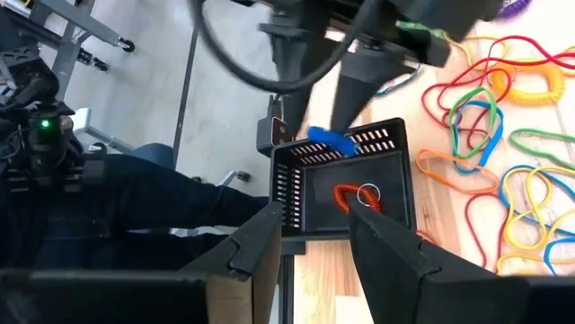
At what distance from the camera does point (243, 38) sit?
6.614 feet

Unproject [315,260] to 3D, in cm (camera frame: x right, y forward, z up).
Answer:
(3.3, 34.1, -11.2)

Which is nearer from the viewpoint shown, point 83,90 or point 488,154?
point 488,154

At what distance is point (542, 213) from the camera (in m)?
0.24

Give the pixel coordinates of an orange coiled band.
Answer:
[353, 198]

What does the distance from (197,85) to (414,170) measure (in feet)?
6.97

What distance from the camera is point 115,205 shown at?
691 mm

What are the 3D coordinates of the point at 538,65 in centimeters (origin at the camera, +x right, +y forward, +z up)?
(23.6, 27.3, 9.3)

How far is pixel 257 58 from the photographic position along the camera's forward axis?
1.86m

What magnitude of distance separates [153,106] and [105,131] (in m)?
0.72

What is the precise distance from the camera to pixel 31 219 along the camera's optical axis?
1.836 feet

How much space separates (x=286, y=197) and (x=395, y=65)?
0.646 ft

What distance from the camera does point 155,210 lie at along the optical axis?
30.98 inches

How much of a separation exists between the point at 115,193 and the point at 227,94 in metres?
1.35

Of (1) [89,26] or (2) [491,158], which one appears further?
(1) [89,26]

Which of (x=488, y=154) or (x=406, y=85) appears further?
(x=406, y=85)

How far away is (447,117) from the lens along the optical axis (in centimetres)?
30.1

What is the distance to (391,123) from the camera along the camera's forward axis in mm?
283
